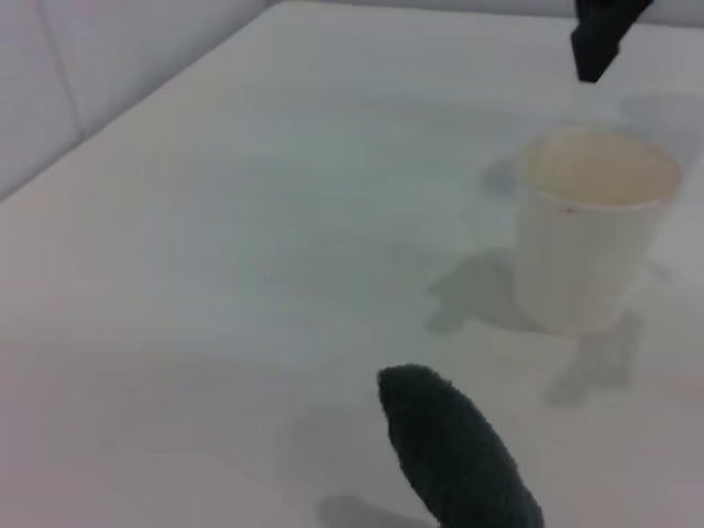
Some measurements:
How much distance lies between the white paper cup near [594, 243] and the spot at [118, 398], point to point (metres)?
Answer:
0.223 metres
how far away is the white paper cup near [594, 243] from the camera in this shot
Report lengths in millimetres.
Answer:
It's roughly 293 millimetres from the lens.
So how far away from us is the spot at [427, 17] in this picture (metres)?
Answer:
0.740 metres or so.
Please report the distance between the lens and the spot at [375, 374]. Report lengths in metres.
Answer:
The spot at [375, 374] sits about 0.315 metres away.
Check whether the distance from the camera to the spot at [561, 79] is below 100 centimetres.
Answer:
Yep.
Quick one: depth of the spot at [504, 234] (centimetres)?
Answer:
The depth is 40.7 centimetres.
